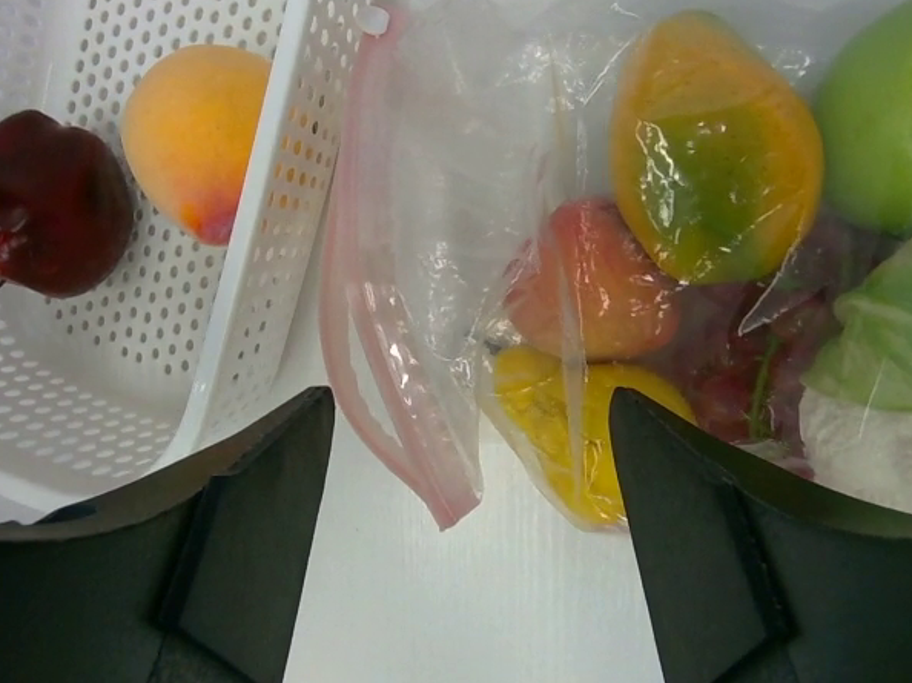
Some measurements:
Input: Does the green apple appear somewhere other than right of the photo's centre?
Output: no
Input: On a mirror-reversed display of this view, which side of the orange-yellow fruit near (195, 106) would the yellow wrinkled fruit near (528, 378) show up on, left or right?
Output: left
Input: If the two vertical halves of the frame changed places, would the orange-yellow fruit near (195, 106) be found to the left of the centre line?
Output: no
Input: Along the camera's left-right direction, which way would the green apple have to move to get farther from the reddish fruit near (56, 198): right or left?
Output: right
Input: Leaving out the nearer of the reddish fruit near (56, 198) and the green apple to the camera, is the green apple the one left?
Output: no
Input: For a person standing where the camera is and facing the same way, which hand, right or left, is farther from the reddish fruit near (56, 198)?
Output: right
